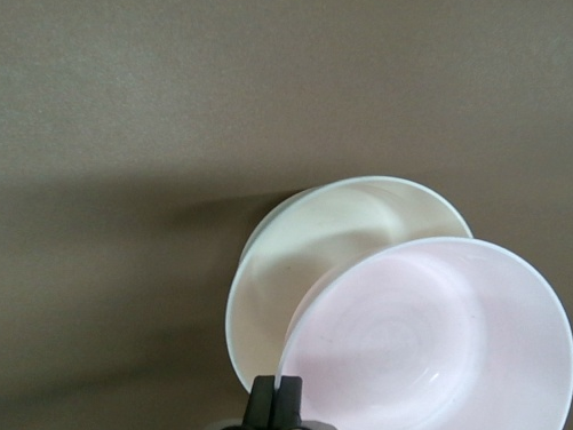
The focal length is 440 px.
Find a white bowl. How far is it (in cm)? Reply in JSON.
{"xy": [313, 260], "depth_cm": 22.5}
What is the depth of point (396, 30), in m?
0.217
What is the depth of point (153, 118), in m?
0.192
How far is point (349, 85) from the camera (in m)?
0.216
